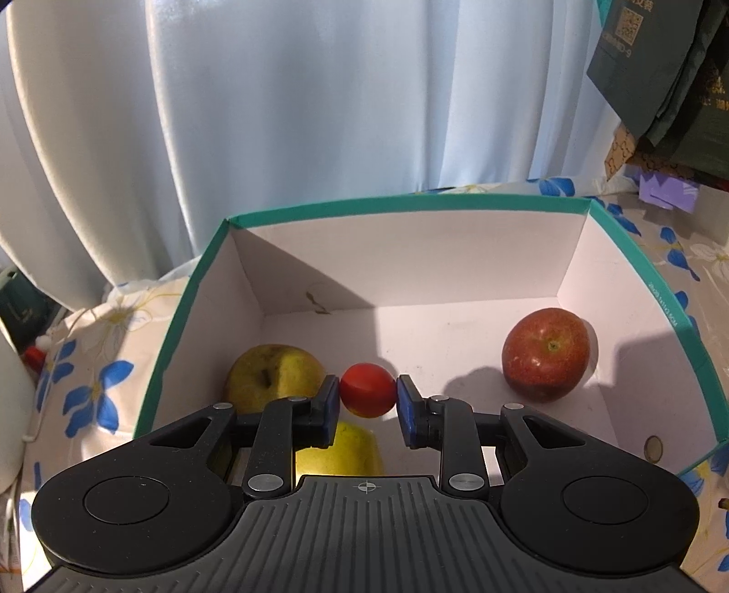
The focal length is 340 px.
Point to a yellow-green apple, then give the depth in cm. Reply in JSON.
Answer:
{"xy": [269, 373], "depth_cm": 19.1}

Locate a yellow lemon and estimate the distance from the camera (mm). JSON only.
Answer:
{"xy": [342, 449], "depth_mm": 157}

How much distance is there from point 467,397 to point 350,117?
1.042ft

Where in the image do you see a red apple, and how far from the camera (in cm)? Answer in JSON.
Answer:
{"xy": [546, 360], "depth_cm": 19.5}

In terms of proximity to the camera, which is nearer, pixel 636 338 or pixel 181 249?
pixel 636 338

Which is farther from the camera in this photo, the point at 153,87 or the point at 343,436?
the point at 153,87

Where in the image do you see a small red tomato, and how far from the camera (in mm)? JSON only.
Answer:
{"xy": [367, 388], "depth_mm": 130}

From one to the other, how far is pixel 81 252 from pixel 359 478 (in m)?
0.455

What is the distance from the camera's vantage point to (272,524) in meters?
0.048

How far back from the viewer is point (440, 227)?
0.235 metres

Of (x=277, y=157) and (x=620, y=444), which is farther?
(x=277, y=157)

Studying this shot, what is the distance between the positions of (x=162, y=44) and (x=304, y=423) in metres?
0.330

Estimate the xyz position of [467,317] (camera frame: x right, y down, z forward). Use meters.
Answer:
(0.086, 0.014, 0.280)

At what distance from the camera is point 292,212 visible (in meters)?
0.225

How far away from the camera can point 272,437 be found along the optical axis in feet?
0.255

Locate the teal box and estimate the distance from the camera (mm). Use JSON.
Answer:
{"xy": [410, 205], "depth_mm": 224}

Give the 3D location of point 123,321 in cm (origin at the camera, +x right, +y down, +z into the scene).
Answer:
(-27.0, 2.3, 31.2)

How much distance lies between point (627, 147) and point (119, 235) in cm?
59.3

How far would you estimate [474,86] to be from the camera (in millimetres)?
347

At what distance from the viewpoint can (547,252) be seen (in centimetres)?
24.9

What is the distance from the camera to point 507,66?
1.059 feet

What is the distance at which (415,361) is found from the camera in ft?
0.833
